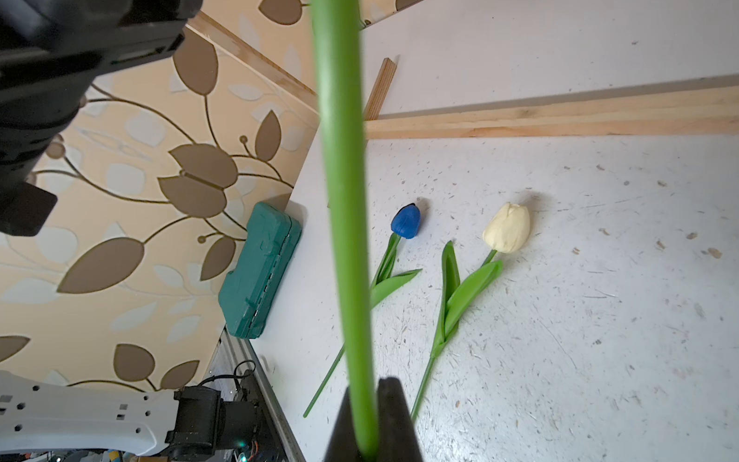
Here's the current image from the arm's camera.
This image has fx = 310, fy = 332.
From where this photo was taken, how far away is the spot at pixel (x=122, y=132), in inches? Approximately 23.4 in.
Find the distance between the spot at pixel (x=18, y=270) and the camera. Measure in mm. Approximately 564 mm.
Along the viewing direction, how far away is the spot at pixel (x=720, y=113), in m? Approximately 0.197 m.
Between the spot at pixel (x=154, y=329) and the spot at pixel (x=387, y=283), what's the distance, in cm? Approximately 62.1 cm.
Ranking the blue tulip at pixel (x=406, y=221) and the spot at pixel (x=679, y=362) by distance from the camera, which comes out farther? The blue tulip at pixel (x=406, y=221).
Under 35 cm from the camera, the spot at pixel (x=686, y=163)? Yes.
